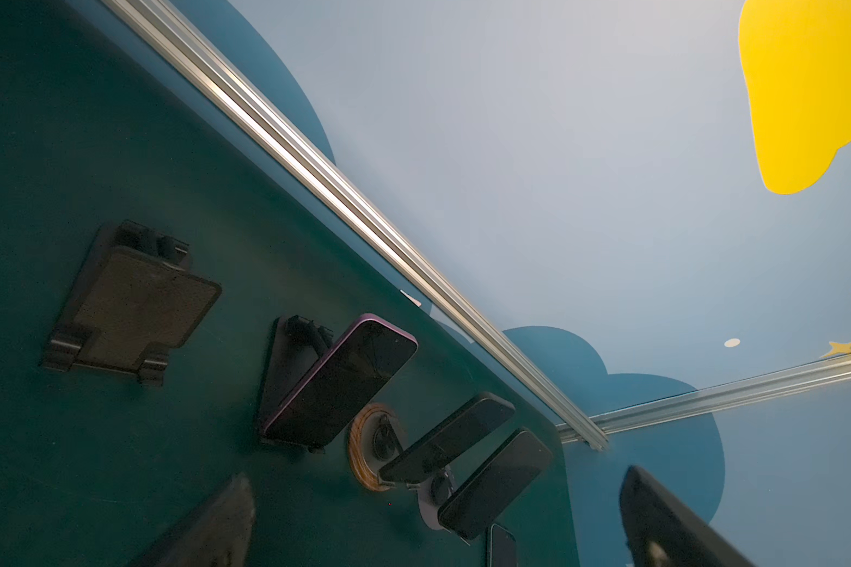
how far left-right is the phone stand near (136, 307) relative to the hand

It's 19.4 centimeters left.

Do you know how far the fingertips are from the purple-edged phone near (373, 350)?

About 22.8 centimeters straight-line.

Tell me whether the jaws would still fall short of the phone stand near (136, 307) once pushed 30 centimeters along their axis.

no

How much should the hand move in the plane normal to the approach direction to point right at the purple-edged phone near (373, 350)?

It's 5.1 centimeters left and 10.7 centimeters down in the gripper's frame.

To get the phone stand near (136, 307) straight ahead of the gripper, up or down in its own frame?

In gripper coordinates, the vertical direction toward the phone stand near (136, 307) is down.

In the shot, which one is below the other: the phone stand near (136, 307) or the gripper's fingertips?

In the shot, the gripper's fingertips are below the phone stand near (136, 307).

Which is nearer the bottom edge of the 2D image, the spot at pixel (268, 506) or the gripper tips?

The spot at pixel (268, 506) is closer to the bottom edge than the gripper tips.

